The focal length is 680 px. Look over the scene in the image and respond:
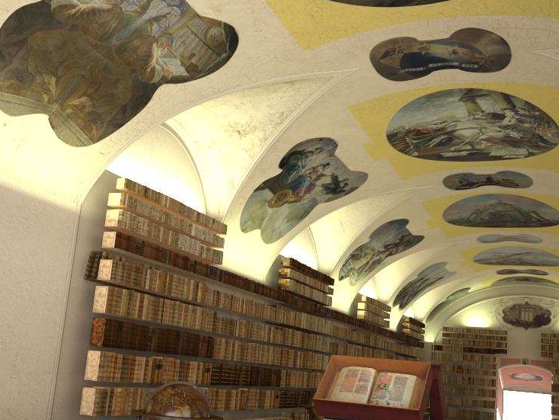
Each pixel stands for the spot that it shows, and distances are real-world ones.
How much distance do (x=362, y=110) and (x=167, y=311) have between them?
19.1 ft

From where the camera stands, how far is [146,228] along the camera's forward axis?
1233 cm

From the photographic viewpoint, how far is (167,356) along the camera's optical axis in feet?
46.3

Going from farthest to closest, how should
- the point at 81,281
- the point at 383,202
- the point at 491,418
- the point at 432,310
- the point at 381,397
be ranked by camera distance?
the point at 432,310
the point at 491,418
the point at 383,202
the point at 81,281
the point at 381,397

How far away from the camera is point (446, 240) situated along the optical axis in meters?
26.1

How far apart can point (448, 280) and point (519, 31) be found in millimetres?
23456

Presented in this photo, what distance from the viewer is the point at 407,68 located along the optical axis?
1285 cm

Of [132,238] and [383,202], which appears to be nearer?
[132,238]

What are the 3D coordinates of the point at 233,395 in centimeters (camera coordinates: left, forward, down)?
(107, 1545, 431)

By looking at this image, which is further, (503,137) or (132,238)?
(503,137)

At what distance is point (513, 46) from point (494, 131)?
13.9 ft

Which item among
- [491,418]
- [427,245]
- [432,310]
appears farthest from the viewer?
[432,310]

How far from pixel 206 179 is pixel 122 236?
4.09 meters

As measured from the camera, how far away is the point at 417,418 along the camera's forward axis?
24.5ft

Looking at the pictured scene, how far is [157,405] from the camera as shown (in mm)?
9070

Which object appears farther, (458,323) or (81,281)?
(458,323)

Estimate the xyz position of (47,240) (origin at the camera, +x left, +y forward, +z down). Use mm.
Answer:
(3728, 10768, 490)

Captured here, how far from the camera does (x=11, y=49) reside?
9.12 metres

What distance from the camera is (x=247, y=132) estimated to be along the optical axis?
47.4 ft

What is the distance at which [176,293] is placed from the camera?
13.3 m

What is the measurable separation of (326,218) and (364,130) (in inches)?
256

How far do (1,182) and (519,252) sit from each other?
23.9 meters

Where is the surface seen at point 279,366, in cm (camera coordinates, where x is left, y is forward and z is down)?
(1, 1958, 457)
